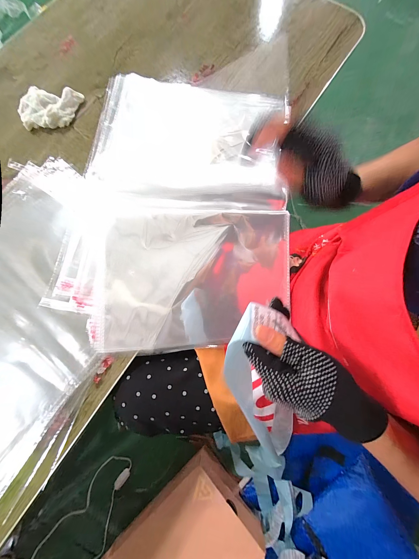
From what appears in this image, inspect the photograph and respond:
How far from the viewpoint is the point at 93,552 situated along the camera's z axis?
660 millimetres

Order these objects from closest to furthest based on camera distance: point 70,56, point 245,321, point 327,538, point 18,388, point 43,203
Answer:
point 245,321 < point 18,388 < point 43,203 < point 70,56 < point 327,538

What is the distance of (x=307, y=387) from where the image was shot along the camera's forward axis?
0.18m

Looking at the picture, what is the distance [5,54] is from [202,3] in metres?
0.42

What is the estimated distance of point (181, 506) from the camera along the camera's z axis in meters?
0.54

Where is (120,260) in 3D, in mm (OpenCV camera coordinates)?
(-140, -30, 338)

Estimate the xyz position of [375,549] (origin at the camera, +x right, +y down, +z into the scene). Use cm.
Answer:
(47.2, 76.4, 60.9)

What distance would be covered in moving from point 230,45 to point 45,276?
56.6 cm

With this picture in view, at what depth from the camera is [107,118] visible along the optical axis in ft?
1.31

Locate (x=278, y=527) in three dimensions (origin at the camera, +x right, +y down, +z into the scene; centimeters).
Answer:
(19.4, 70.4, 61.0)

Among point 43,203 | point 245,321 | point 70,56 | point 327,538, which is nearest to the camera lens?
point 245,321

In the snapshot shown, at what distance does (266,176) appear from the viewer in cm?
35.9

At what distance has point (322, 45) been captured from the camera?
1.435ft

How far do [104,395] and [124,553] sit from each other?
55.5cm

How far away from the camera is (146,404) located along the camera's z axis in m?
0.30

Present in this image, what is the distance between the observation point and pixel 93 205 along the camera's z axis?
1.176 feet

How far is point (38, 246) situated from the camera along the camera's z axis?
0.35 meters

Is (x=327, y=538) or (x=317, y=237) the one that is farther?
(x=327, y=538)

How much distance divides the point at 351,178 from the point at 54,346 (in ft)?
1.51

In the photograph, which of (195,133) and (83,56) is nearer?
(195,133)

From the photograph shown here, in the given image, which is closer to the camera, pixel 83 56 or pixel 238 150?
pixel 238 150

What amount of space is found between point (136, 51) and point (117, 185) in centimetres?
30.6

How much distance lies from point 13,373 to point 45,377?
0.05 meters
